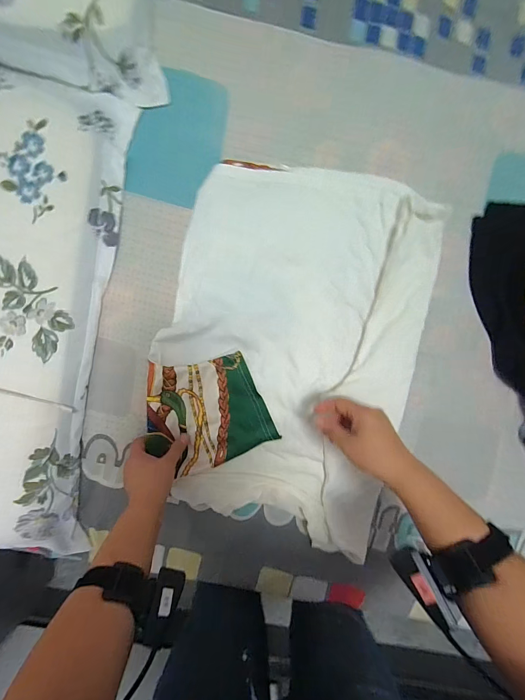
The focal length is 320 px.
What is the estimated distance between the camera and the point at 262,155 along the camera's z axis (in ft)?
1.651

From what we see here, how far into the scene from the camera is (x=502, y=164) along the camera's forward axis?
0.501m

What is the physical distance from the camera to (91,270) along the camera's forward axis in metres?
0.487

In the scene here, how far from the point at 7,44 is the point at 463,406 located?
2.831 feet

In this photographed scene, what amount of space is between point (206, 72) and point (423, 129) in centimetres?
34.2

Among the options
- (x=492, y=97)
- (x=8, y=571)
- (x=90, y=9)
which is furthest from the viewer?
(x=8, y=571)

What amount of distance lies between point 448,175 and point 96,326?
0.603 metres

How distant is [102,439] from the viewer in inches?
20.78

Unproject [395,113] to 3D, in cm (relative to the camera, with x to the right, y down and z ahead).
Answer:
(20.2, -35.7, 48.0)

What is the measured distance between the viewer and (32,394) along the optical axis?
0.457 metres

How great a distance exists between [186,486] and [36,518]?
0.755ft

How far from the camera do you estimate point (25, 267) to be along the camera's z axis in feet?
1.462

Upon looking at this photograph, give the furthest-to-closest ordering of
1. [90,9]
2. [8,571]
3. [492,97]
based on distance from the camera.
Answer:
[8,571]
[492,97]
[90,9]

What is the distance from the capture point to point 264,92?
481mm

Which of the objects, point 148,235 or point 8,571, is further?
point 8,571

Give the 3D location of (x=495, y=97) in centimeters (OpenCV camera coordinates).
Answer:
(36.5, -39.5, 49.6)

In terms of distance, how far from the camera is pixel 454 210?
489 mm

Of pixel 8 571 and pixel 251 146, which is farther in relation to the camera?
pixel 8 571

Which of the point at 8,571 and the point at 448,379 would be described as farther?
the point at 8,571

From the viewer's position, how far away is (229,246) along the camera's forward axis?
0.493m

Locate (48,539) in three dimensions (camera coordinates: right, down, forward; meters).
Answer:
(-0.344, 0.305, 0.509)

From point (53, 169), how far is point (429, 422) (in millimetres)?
675

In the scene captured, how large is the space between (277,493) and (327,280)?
351 millimetres
